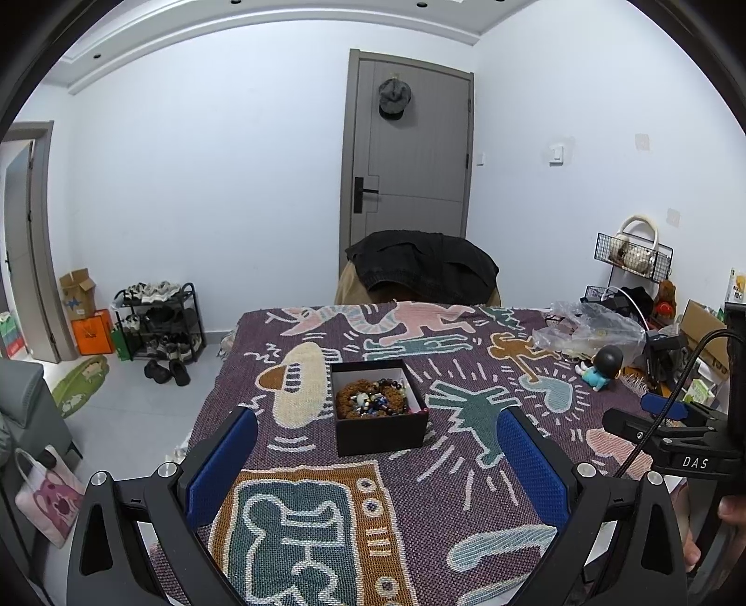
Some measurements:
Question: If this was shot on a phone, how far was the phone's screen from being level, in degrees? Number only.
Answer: 69

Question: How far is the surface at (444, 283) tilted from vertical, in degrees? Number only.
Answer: 34

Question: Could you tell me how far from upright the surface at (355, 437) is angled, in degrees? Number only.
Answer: 1

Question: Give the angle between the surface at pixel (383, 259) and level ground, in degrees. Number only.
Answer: 35

